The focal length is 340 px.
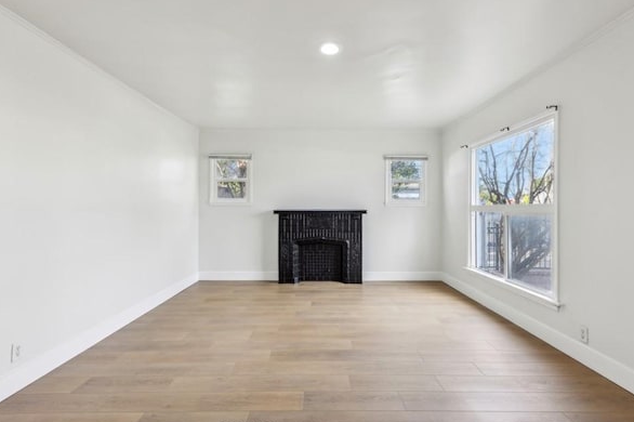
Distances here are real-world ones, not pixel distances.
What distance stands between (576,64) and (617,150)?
0.83 m

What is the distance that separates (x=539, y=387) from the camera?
226cm

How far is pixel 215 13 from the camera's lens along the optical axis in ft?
7.15

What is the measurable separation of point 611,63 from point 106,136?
414 cm

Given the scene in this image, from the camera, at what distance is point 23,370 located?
7.52 feet

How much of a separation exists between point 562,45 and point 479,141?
1711mm

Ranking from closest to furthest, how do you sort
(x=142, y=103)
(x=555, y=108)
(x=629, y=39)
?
(x=629, y=39) → (x=555, y=108) → (x=142, y=103)

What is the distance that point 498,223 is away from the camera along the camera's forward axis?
3.99 metres

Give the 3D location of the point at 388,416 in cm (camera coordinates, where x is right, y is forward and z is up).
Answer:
(42, 197, -120)

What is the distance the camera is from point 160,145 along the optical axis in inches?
168

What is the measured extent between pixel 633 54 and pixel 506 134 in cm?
150

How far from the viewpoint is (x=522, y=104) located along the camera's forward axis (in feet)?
11.0

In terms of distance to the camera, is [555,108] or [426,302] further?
[426,302]

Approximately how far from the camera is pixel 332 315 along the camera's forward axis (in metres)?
3.85

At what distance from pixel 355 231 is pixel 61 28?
4244 millimetres

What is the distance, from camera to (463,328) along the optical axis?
3.39 m

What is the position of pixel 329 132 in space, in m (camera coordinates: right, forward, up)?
(0.21, 5.59, 1.31)

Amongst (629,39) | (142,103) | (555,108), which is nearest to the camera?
(629,39)

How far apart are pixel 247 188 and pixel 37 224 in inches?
133

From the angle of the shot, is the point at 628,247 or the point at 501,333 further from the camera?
the point at 501,333

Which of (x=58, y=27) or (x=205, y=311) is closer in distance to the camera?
(x=58, y=27)

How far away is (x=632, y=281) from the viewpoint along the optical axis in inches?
85.8

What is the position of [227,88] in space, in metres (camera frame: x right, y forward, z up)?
(-0.95, 3.58, 1.31)
